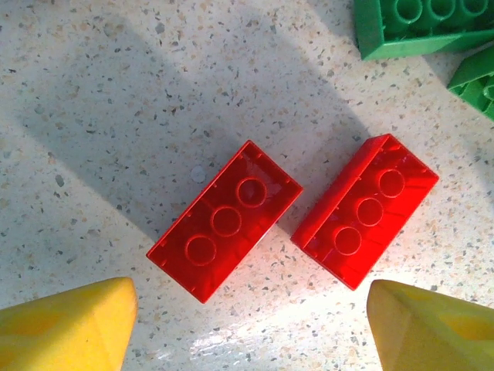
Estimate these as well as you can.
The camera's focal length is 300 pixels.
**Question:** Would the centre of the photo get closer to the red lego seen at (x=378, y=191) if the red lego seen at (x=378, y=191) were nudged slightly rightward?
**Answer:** no

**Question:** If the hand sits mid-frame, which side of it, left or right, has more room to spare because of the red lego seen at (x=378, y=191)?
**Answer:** left

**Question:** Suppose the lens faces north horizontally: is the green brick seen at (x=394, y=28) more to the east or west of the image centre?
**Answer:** east

